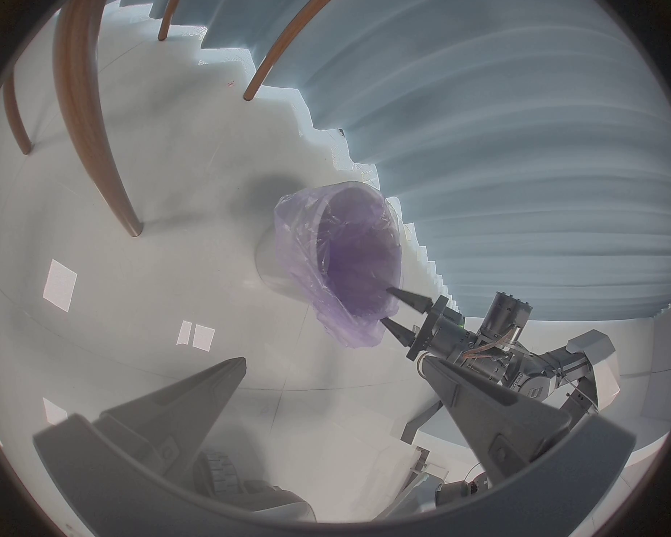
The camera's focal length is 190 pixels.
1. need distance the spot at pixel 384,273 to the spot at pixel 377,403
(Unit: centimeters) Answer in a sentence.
The spot at pixel 384,273 and the spot at pixel 377,403 sit about 73.5 cm from each other.
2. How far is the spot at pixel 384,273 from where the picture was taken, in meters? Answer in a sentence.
From where the picture was taken, the spot at pixel 384,273 is about 0.372 m away.
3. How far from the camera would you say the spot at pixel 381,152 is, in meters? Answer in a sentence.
The spot at pixel 381,152 lies at roughly 0.522 m from the camera.
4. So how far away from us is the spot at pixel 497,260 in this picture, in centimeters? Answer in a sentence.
Seen from the camera, the spot at pixel 497,260 lies at a depth of 82.7 cm.
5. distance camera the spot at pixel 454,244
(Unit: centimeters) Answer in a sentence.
From the lens, the spot at pixel 454,244 is about 87.9 cm away.
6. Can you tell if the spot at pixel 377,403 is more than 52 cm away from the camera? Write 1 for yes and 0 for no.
1
